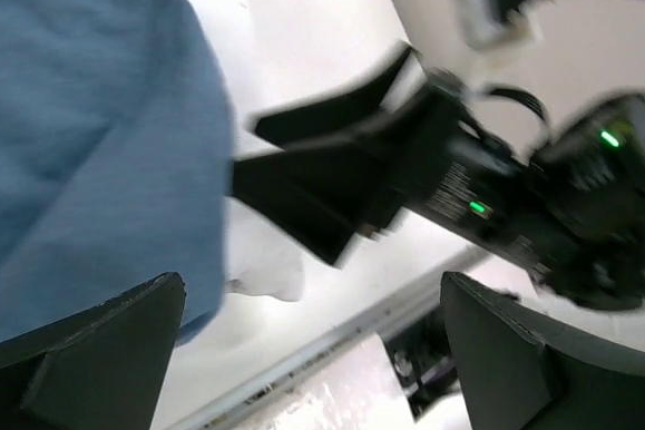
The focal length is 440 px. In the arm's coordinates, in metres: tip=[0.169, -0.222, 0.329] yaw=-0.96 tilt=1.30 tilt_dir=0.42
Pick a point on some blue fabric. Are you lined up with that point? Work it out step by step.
Blue fabric: pixel (98, 118)
Spot straight below the gripper: (122, 350)
Gap right in the image ≈ -0.066 m
Gap up in the image ≈ 0.104 m
Image right, in the arm's axes = (cos(yaw), sin(yaw)) = (cos(-0.96), sin(-0.96)) = (0.574, -0.819)
Image up, in the arm's axes = (-sin(yaw), cos(yaw)) = (0.819, 0.574)
Move = gap right · image right + gap up · image up = -0.066 · (0.574, -0.819) + 0.104 · (0.819, 0.574) = (0.047, 0.114) m
Target = tip + move = (0.169, -0.222) + (0.047, 0.114) = (0.216, -0.108) m
Length of the move = √(0.047² + 0.114²) = 0.123 m
Lined up (within 0.02 m)? 0.123 ≥ 0.02, so no
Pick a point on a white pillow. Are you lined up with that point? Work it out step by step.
White pillow: pixel (264, 260)
Spot straight below the gripper: (122, 350)
Gap right in the image ≈ 0.074 m
Gap up in the image ≈ 0.066 m
Image right, in the arm's axes = (cos(yaw), sin(yaw)) = (cos(-0.96), sin(-0.96)) = (0.574, -0.819)
Image up, in the arm's axes = (-sin(yaw), cos(yaw)) = (0.819, 0.574)
Move = gap right · image right + gap up · image up = 0.074 · (0.574, -0.819) + 0.066 · (0.819, 0.574) = (0.097, -0.023) m
Target = tip + move = (0.169, -0.222) + (0.097, -0.023) = (0.266, -0.245) m
Length of the move = √(0.097² + (-0.023)²) = 0.100 m
Lined up (within 0.02 m)? 0.100 ≥ 0.02, so no
